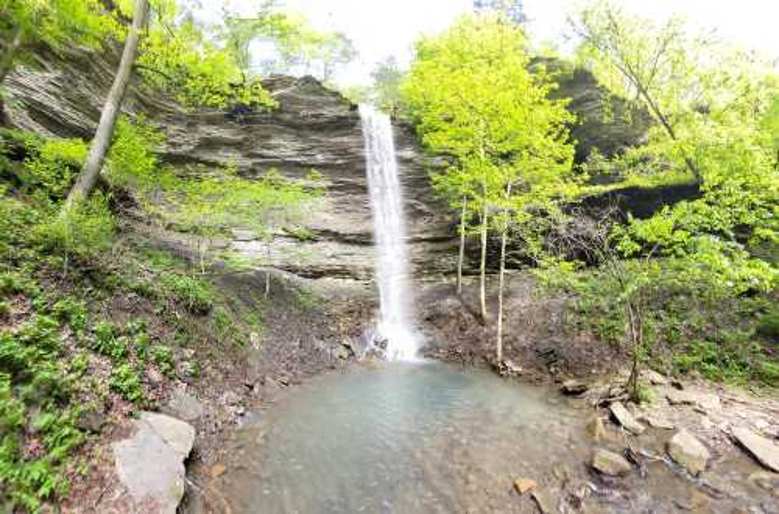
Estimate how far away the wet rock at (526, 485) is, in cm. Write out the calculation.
Edge pixels: (513, 485), (537, 485)
Actual size: about 32.0 cm
Size in pixels = 537 - 513 = 24 px
Focal length: about 360 px
Distance = focal length * actual size / size in pixels = 360 * 32.0 / 24 = 480.0 cm
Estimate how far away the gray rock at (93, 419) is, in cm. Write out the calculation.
Edge pixels: (77, 421), (106, 421)
Actual size: about 32.3 cm
Size in pixels = 106 - 77 = 29 px
Distance = focal length * actual size / size in pixels = 360 * 32.3 / 29 = 401.0 cm
